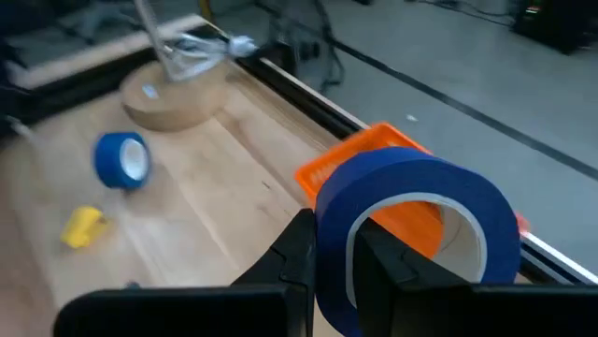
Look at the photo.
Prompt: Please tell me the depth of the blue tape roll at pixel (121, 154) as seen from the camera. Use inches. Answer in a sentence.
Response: The distance from the camera to the blue tape roll at pixel (121, 154) is 12.1 in.

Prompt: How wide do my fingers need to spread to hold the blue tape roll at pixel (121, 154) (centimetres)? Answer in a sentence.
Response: A gripper closing on the blue tape roll at pixel (121, 154) needs an opening of about 6.0 cm.

